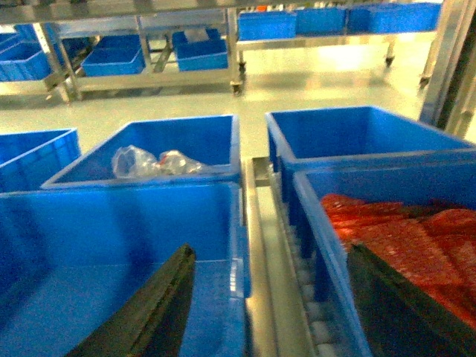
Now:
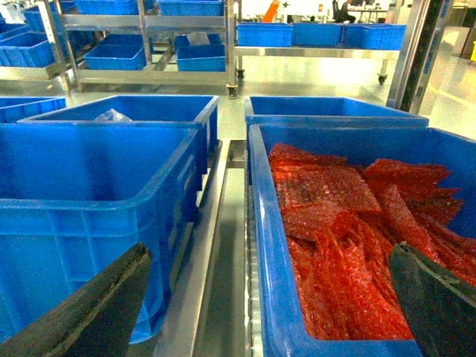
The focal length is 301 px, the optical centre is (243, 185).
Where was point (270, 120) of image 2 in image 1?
[316, 165]
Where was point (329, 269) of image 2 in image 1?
out of view
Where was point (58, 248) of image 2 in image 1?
out of view
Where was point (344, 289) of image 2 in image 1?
out of view
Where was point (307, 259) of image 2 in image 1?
out of view
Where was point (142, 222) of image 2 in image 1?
out of view
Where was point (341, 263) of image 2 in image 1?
out of view
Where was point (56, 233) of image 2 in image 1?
out of view
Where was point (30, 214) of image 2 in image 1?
out of view
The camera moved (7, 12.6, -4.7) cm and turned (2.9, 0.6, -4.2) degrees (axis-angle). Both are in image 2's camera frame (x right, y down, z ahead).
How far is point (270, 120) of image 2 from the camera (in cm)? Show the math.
Match in image 1: (316, 165)
Lens distortion: small
Corrected for the turn = (316, 165) rotated by (-2.9, -0.6, 4.2) degrees = (313, 186)
Parallax in y = 186 - 120 = 66 px
Pixels from centre = 186 - 185 = 1 px
Depth = (focal length · move down - pixels from centre · move ahead) / parallax = (301 · 12.6 - 1 · (-4.7)) / 66 = (3792.6 - (-4.7)) / 66 = 3797.3 / 66 = 57.5 cm
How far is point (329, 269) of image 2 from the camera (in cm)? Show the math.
Match in image 1: out of view, so can't triangulate
Depth ≈ 29.8 cm
